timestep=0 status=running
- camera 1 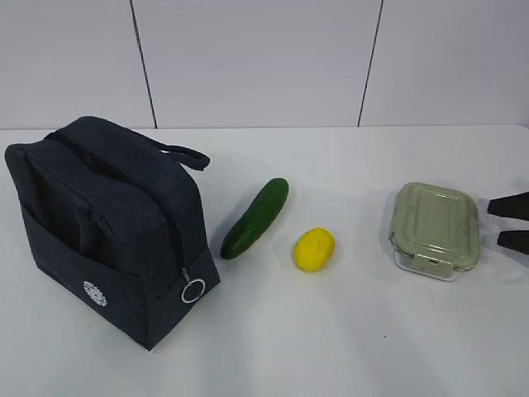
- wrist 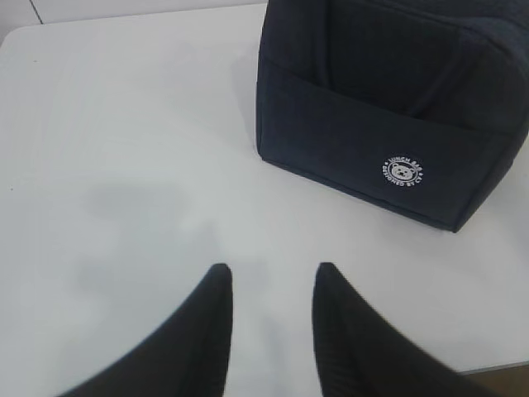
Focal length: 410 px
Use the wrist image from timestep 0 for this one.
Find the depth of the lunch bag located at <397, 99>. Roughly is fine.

0.29 m

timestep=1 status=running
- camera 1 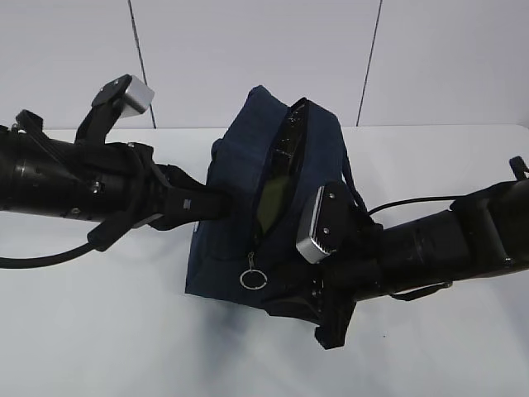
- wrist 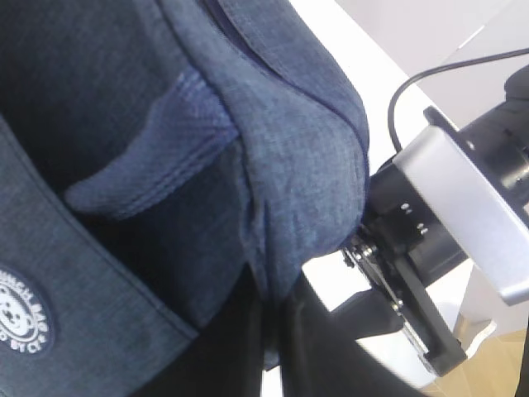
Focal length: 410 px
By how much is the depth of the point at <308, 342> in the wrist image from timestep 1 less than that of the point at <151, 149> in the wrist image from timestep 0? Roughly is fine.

0.34 m

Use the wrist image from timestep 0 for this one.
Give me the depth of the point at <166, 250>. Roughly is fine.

0.35 m

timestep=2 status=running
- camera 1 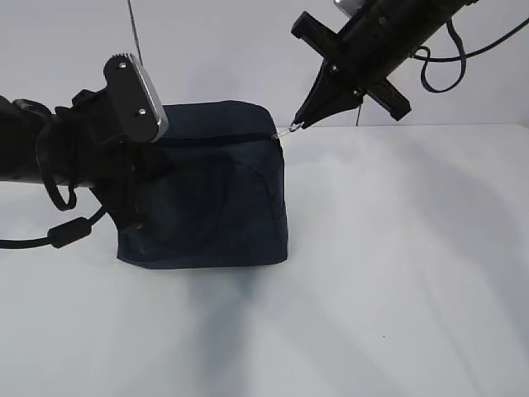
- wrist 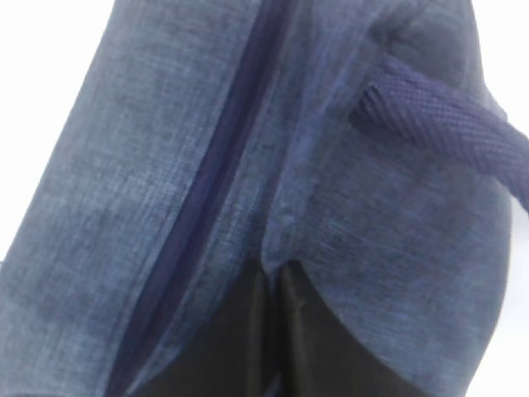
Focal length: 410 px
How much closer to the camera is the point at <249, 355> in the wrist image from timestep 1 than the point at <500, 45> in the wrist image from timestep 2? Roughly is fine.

0.16 m

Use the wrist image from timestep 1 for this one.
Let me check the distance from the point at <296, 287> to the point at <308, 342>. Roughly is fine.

0.02 m

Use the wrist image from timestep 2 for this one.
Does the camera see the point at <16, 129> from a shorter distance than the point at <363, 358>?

No

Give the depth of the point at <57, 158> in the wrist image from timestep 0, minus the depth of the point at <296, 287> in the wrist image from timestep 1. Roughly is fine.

0.32 m

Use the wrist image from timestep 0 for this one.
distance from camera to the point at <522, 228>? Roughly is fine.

0.36 m

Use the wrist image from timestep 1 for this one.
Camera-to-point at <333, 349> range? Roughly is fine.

0.07 m

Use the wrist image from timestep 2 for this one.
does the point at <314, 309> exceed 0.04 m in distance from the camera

Yes

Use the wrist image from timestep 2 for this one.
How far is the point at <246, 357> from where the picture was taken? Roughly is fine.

0.07 m

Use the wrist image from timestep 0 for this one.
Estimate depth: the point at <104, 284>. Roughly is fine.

0.33 m

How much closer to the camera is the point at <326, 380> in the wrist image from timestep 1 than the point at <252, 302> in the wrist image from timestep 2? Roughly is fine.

0.03 m

